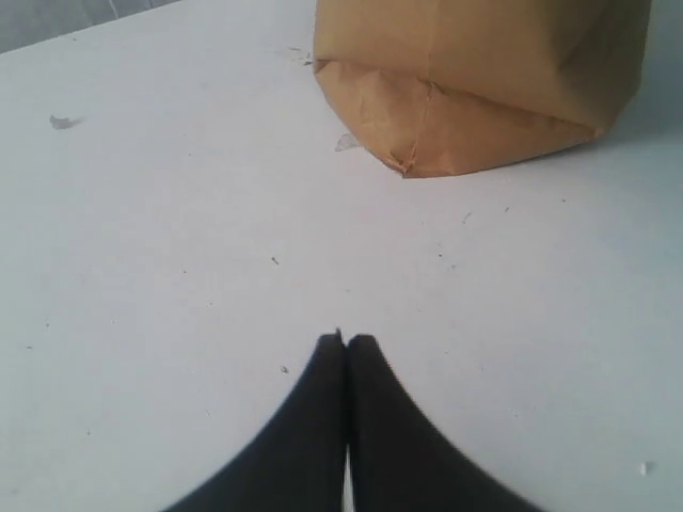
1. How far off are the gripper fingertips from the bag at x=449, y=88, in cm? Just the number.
24.6
